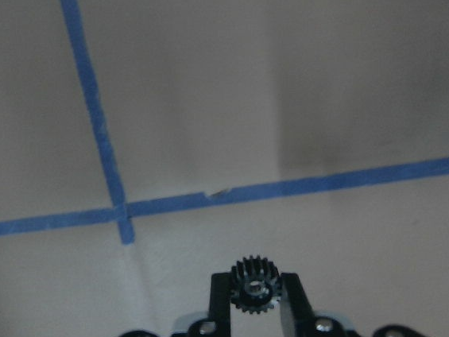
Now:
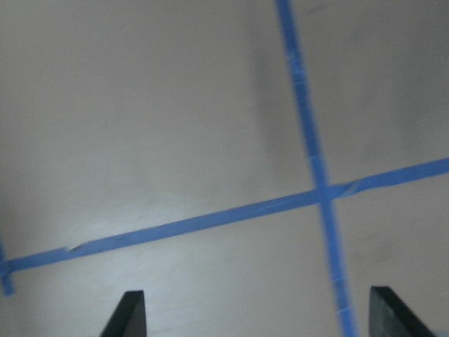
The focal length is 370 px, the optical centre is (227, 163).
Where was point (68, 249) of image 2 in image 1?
[208, 194]
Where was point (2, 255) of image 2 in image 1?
[122, 196]
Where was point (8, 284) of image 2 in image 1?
[127, 230]
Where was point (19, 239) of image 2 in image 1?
[146, 178]
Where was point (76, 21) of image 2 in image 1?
out of view
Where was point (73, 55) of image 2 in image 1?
out of view
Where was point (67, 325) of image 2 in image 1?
[197, 283]
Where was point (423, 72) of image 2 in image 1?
out of view
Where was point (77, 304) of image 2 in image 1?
[211, 260]
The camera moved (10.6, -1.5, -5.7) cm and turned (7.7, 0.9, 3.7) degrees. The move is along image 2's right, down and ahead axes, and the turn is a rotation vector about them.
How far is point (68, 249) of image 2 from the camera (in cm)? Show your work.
Match in image 1: (208, 194)
Lens distortion: small
With the camera's turn undone = (208, 194) rotated by (-7.7, -0.9, -3.7) degrees = (205, 246)
Disparity in x = 205 − 68 = 137 px
Pixels from centre = 205 − 227 = -22 px
Depth = (focal length × move right − pixels from centre × move ahead) / disparity = (370 × 10.6 − (-22) × (-5.7)) / 137 = (3922 − 125.4) / 137 = 3796.6 / 137 = 27.7 cm
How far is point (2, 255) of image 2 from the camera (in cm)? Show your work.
Match in image 1: (122, 196)
Lens distortion: small
With the camera's turn undone = (122, 196) rotated by (-7.7, -0.9, -3.7) degrees = (117, 254)
Disparity in x = 117 − 2 = 115 px
Pixels from centre = 117 − 227 = -110 px
Depth = (focal length × move right − pixels from centre × move ahead) / disparity = (370 × 10.6 − (-110) × (-5.7)) / 115 = (3922 − 627) / 115 = 3295 / 115 = 28.7 cm
